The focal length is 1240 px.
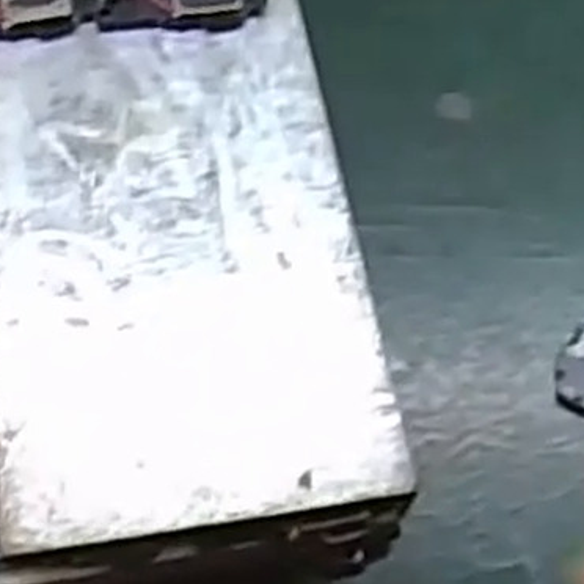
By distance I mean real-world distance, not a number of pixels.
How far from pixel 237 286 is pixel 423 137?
10.5 centimetres

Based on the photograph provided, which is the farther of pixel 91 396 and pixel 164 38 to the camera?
pixel 164 38

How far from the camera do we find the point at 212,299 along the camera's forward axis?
0.26 meters

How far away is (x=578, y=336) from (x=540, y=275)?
0.72 inches

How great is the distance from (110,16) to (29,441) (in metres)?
0.10

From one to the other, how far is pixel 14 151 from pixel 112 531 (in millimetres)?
86

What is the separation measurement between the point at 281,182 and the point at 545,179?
10.0 cm

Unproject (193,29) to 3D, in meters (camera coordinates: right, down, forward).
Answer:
(-0.023, -0.061, 0.283)

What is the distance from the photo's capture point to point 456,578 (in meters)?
0.29

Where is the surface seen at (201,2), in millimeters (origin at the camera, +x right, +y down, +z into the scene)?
(-21, -67, 282)

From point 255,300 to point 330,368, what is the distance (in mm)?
21

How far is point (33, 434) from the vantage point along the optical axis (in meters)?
0.24

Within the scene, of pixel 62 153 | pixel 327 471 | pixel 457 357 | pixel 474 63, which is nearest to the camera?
pixel 327 471

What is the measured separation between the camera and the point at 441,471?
0.30 m

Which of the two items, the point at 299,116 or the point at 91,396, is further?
the point at 299,116

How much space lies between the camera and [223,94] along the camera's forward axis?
0.28 meters

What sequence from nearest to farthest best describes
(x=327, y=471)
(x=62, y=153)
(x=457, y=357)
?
(x=327, y=471), (x=62, y=153), (x=457, y=357)

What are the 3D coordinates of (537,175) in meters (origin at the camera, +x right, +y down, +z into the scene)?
(0.066, -0.032, 0.339)

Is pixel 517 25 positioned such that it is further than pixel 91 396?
Yes

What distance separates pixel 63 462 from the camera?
23.8 cm

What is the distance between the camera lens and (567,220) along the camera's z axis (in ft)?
1.09

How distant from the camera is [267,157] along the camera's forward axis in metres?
0.27

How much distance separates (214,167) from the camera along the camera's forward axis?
268mm
